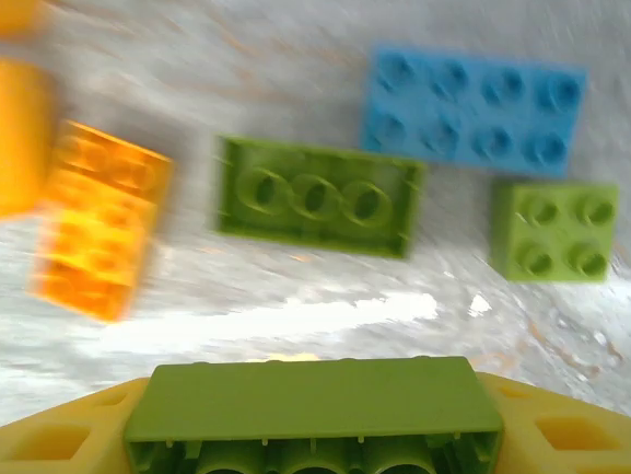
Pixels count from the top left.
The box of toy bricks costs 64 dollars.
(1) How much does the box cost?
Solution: 64 dollars.
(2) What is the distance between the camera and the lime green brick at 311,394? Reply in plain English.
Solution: Close to 69 mm.
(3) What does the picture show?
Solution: A gripper with yellow-orange fingers holds a green toy brick above a grey, marbled surface with green, blue and orange bricks on it.
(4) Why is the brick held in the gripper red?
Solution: The brick held in the gripper is actually green, not red.
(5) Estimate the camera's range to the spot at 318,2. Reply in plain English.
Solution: About 140 mm.
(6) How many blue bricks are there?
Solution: One blue brick.
